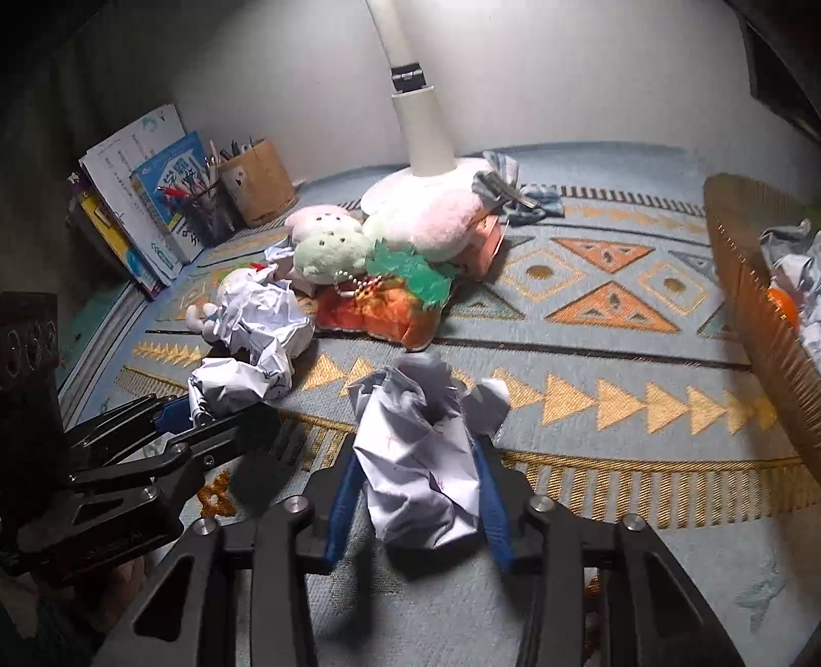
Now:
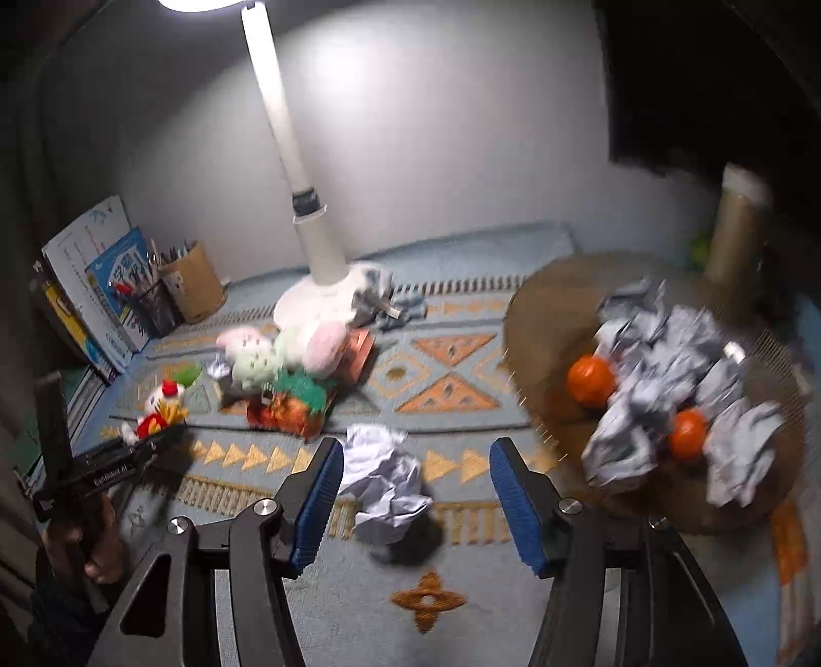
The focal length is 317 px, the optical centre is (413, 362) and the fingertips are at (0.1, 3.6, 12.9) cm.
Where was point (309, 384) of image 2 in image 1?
[423, 265]
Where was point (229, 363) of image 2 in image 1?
[293, 243]
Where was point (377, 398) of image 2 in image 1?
[518, 299]
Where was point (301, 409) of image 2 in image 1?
[407, 301]
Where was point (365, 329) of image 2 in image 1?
[492, 217]
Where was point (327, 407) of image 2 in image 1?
[445, 302]
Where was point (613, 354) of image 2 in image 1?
[797, 292]
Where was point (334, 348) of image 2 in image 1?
[465, 218]
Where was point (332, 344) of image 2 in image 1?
[461, 212]
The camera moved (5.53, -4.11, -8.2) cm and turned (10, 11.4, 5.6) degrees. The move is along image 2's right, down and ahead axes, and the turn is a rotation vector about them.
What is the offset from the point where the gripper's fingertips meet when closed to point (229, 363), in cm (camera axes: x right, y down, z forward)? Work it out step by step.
In image 1: (293, 243)
Lens distortion: too large to triangulate
Depth by eye: about 27.6 cm
Right of the camera: about -18.3 cm
Down from the camera: about 0.0 cm
Offset = (right, down, depth) - fingertips = (-18.3, 0.0, 27.6) - (0.1, 3.6, 12.9) = (-18.4, -3.6, 14.7) cm
If I closed now, would that point be between the fingertips? no
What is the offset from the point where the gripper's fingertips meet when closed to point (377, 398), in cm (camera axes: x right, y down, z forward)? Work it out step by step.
In image 1: (518, 299)
Lens distortion: small
Without the rotation = (518, 299) rotated by (-10, -11.4, -5.6) degrees = (447, 350)
Shift in x = 447 - 377 = 70 px
Pixels from centre = 447 - 413 = 34 px
Depth = (focal length * move right - pixels from centre * move ahead) / shift = (317 * 5.53 - 34 * (-8.2)) / 70 = (1753.01 - (-278.8)) / 70 = 2031.81 / 70 = 29.0 cm
Right of the camera = (x - centre x) * depth / focal length = (377 - 413) * 29.0 / 317 = -3.3 cm
Down from the camera = (y - centre y) * depth / focal length = (398 - 362) * 29.0 / 317 = 3.3 cm
Offset = (right, down, depth) - fingertips = (-3.3, 3.3, 29.0) - (0.1, 3.6, 12.9) = (-3.4, -0.3, 16.1) cm
If I closed now, would that point be between the fingertips? no
